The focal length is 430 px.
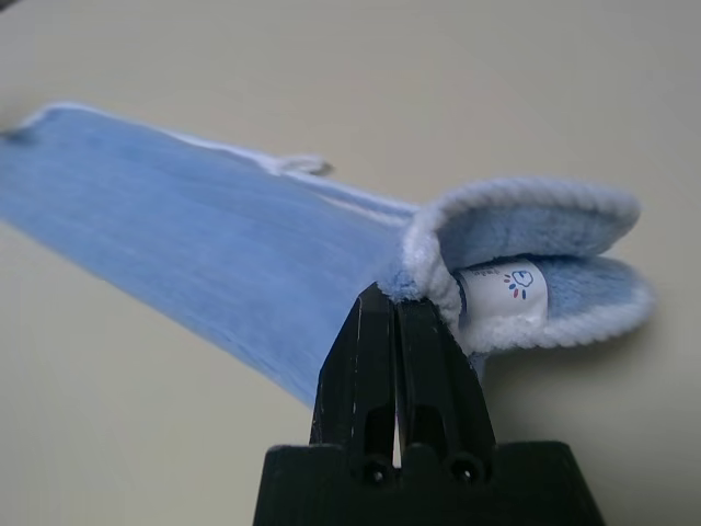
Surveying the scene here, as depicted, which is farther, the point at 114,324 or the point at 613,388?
the point at 114,324

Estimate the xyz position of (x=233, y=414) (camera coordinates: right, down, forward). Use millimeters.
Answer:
(-51, 68, 194)

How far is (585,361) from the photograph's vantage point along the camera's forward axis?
0.178 metres

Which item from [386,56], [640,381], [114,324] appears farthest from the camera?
[386,56]

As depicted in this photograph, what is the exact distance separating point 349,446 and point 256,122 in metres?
0.290

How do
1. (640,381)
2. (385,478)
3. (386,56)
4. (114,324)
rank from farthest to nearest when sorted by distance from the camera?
1. (386,56)
2. (114,324)
3. (640,381)
4. (385,478)

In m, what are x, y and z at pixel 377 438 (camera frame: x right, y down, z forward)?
(0.006, 0.033, 0.080)

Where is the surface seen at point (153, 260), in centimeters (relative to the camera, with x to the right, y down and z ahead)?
(-11.1, -0.2, 24.7)

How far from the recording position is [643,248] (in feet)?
0.662

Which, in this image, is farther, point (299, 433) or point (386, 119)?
point (386, 119)

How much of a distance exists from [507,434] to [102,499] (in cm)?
17.2

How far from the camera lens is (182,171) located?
11.32 inches

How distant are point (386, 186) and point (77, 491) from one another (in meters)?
0.215

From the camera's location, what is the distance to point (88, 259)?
0.863 ft

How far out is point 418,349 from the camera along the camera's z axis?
9.2 centimetres

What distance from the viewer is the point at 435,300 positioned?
0.112 meters

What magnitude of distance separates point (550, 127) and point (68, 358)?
306mm

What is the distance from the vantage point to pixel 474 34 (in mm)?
334

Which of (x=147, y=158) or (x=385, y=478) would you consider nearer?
(x=385, y=478)

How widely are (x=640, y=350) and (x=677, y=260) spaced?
0.169 feet

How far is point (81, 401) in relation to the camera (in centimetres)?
21.3

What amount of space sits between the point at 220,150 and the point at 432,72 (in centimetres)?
16.3

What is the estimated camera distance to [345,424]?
7.7 centimetres
